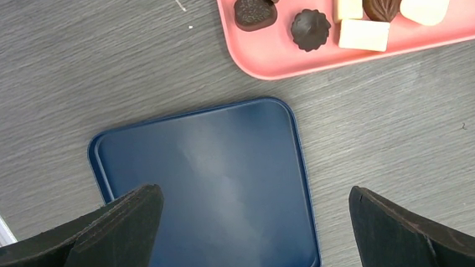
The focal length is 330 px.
Which vertical direction in the image is the blue lid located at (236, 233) from the pink tray located at (265, 53)? Answer up or down.
=> down
From the blue lid, is the gripper toward the left or right edge of the image?
=> right
